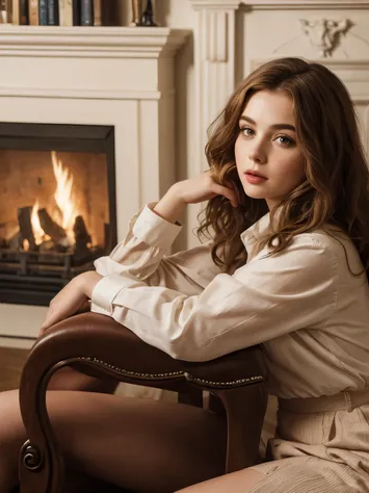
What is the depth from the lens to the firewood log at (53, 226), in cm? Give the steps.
Edges: (37, 212), (65, 244)
True span across the line of sight ~ 17.0 cm
Span in pixels = sqrt((65 - 37)**2 + (244 - 212)**2) = 43 px
Focal length ~ 880 px
Depth = focal length * true span / span in pixels = 880 * 17.0 / 43 = 347.9 cm
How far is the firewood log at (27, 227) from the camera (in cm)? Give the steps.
Edges: (25, 206), (29, 249)
True span across the line of sight ~ 17.3 cm
Span in pixels = sqrt((29 - 25)**2 + (249 - 206)**2) = 43 px
Depth = focal length * true span / span in pixels = 880 * 17.3 / 43 = 354.0 cm
